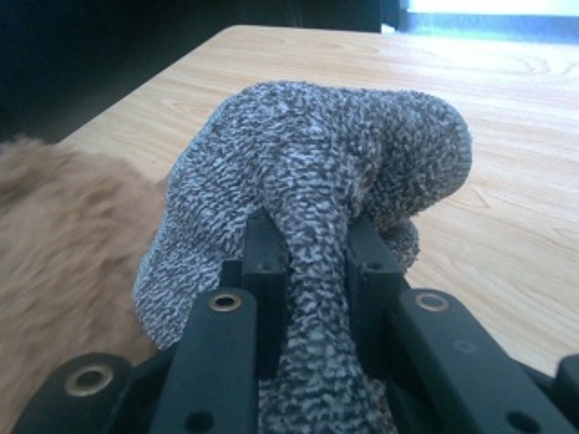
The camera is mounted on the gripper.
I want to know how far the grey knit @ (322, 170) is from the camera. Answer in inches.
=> 3.6 inches
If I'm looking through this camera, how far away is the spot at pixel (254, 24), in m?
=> 1.381 metres
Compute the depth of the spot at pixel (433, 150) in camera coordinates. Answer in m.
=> 0.117 metres
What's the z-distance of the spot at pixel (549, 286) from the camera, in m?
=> 0.216 metres
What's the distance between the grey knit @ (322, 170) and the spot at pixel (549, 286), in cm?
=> 18.8 centimetres
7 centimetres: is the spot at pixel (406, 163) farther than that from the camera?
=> yep
